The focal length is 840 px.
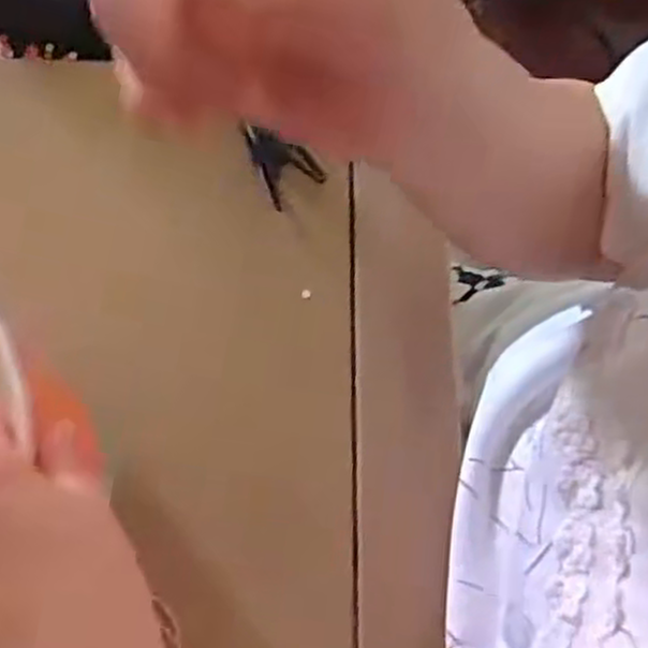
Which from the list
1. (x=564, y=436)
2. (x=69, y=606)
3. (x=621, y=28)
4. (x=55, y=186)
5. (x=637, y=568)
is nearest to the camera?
(x=69, y=606)

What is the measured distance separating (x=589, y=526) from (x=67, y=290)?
305mm

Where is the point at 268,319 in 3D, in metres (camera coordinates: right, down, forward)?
(-0.034, -0.003, 0.507)

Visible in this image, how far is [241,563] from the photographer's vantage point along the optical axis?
1.615 feet

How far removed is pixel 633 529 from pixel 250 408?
248 mm

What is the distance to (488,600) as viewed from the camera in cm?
42.5

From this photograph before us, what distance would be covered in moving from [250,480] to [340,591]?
8.4 centimetres

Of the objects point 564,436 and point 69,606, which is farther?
point 564,436

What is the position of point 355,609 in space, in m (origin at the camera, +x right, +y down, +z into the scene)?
(0.017, 0.168, 0.497)

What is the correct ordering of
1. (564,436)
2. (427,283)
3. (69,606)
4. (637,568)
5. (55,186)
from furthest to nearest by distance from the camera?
(427,283) > (55,186) > (564,436) > (637,568) > (69,606)

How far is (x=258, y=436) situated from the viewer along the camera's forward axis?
513mm

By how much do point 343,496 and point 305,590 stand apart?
61 millimetres

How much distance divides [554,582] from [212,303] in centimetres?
24.9

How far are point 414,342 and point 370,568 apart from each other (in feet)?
0.457

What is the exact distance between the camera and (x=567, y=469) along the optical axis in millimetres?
363

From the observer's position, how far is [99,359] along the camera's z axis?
487 mm

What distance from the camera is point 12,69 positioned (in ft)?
1.660

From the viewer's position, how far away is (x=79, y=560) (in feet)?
0.863

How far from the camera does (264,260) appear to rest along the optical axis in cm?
49.9

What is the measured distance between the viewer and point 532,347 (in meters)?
0.477

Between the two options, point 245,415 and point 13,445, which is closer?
point 13,445

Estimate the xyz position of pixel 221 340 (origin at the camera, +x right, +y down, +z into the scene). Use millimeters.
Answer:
(-63, 10, 507)

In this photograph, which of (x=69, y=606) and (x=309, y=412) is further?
(x=309, y=412)
